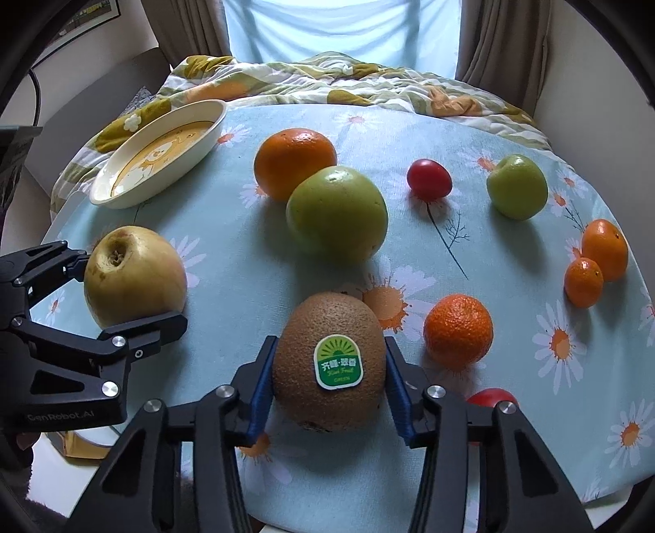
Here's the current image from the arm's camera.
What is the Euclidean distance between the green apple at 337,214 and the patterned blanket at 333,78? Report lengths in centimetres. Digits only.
101.3

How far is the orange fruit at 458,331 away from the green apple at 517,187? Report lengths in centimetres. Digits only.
12.4

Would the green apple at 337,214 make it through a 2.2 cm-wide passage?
Nope.

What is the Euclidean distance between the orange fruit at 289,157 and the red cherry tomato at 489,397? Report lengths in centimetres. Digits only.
17.0

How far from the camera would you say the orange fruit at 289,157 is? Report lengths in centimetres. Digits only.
14.1

